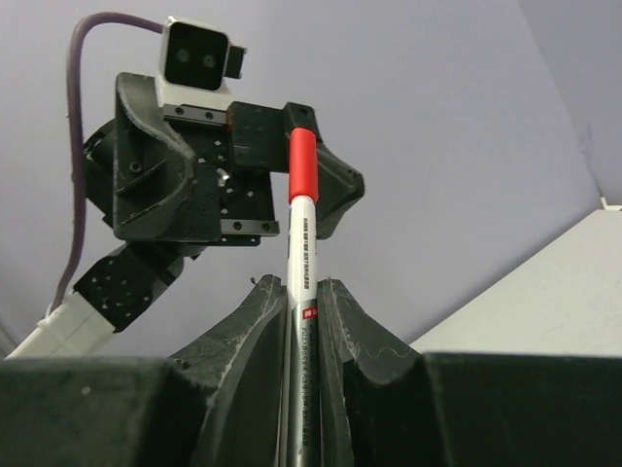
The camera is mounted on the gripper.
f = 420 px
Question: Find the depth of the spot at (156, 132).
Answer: I'd estimate 21.0 cm.

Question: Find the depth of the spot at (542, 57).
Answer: I'd estimate 79.1 cm.

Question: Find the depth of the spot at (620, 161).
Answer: I'd estimate 77.9 cm.

